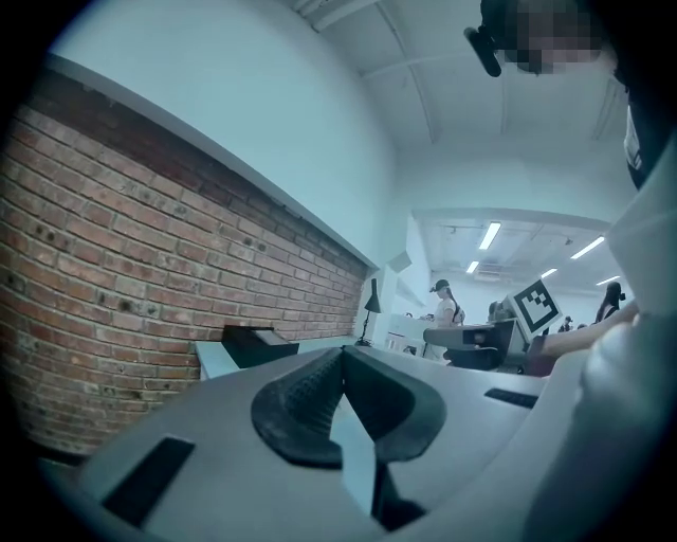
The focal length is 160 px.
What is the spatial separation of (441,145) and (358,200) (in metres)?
1.615

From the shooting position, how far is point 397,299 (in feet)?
9.048

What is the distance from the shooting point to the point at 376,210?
1337mm

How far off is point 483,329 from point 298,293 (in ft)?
2.798

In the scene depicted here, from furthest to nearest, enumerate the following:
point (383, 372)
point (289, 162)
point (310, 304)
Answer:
1. point (310, 304)
2. point (289, 162)
3. point (383, 372)

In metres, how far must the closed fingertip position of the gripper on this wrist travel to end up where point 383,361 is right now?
0.035

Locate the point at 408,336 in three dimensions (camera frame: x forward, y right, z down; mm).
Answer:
(1801, 864, 823)

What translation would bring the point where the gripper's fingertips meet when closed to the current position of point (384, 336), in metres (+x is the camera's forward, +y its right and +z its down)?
(1.485, 0.477, 0.655)

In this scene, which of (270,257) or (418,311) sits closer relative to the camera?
(270,257)

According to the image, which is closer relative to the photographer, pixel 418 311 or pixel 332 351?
pixel 332 351

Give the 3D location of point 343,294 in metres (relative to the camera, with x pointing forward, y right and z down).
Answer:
(1.281, 0.035, 0.204)

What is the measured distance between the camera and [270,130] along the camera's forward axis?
19.43 inches

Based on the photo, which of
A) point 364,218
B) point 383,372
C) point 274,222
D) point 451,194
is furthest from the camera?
point 451,194

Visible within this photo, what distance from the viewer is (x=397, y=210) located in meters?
1.561

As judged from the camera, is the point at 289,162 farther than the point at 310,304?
No

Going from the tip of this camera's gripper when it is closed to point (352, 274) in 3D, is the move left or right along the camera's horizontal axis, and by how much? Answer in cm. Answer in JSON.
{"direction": "right", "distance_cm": 11.2}

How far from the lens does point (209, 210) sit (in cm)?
48.8

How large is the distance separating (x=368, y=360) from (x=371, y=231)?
1.290 metres

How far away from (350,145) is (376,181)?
0.439 metres

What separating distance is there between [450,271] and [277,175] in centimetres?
592.1

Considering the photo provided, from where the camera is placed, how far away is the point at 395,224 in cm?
152.3

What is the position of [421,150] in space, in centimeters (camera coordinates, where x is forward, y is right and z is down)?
(163.7, 105.9, -152.6)

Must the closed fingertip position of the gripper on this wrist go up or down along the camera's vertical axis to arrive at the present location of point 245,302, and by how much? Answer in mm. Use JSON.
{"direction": "down", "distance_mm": 92}

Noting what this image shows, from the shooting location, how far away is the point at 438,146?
1.512 metres

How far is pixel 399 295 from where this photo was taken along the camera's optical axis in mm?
2843

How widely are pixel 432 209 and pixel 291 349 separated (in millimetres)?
1730

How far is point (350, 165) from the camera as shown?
97.1 cm
